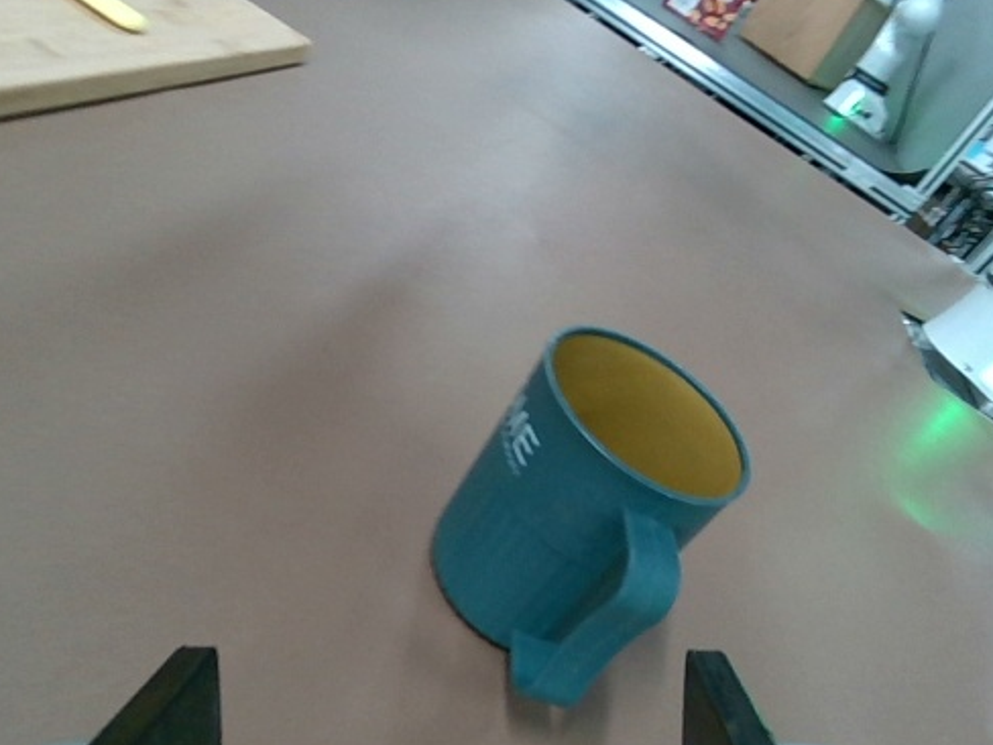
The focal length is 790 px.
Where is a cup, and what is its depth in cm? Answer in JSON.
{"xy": [591, 483], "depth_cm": 23.5}
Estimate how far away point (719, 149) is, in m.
1.117
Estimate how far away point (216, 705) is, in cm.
15.0
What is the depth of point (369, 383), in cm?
35.4
